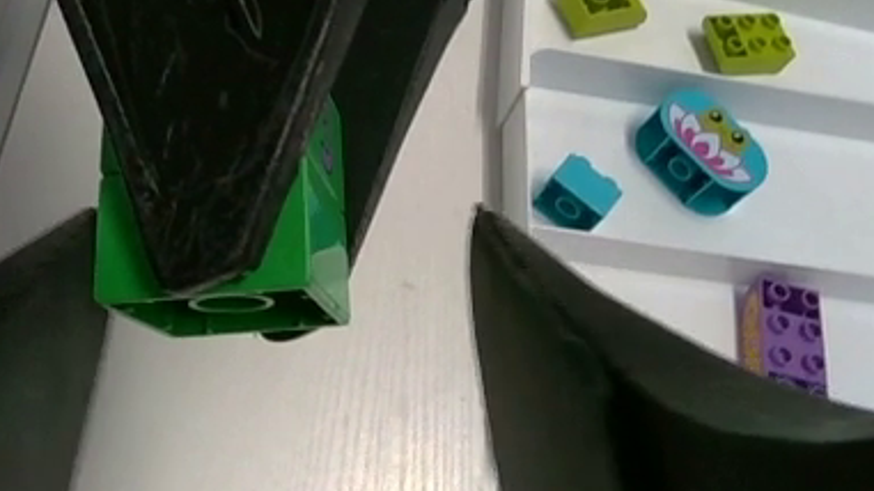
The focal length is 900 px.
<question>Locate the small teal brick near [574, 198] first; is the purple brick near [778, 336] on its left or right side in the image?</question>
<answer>right</answer>
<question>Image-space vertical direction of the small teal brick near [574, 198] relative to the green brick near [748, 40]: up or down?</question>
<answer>down</answer>
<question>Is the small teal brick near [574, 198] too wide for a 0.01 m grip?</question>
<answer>yes</answer>
